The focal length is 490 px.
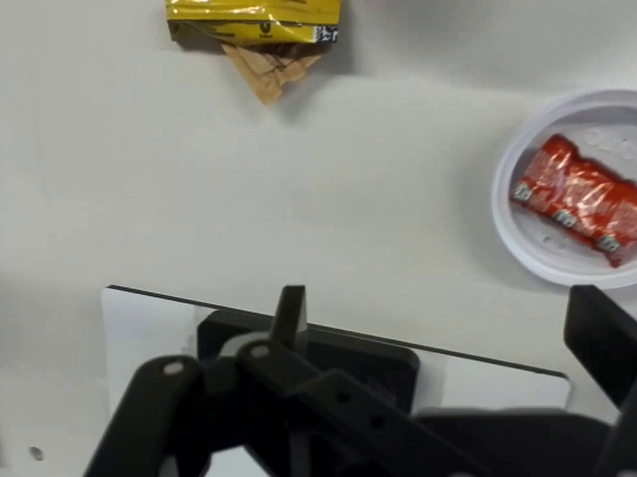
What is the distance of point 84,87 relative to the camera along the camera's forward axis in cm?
30.1

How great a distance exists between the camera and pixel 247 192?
287mm

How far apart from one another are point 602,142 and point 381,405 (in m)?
0.18

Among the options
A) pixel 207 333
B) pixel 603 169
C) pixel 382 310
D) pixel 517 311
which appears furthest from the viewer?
pixel 207 333

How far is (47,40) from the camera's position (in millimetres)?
299

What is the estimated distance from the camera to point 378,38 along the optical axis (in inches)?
9.40

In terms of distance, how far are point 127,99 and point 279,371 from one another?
24.0cm

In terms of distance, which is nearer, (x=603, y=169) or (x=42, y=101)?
(x=603, y=169)

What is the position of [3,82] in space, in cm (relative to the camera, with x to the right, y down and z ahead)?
(-19.7, -9.8, 31.9)

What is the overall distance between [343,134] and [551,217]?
0.11 meters

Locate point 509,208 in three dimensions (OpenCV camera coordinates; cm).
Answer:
(9.2, -1.5, 22.9)

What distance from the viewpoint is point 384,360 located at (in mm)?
268

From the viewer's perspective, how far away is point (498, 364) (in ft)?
0.87

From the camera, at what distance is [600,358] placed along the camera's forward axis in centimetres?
13.3

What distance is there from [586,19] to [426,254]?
132 mm

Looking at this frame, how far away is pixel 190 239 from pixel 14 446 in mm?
269

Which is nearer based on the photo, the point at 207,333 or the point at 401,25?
the point at 401,25

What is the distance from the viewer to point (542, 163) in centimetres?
21.7

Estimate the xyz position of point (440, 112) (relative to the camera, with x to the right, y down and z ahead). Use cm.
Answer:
(6.1, -6.3, 24.0)

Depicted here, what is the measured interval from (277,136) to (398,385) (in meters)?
0.15

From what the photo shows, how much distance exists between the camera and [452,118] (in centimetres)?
23.8

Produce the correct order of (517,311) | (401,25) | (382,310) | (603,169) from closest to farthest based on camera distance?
1. (603,169)
2. (401,25)
3. (517,311)
4. (382,310)

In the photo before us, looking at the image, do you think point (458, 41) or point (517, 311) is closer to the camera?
point (458, 41)
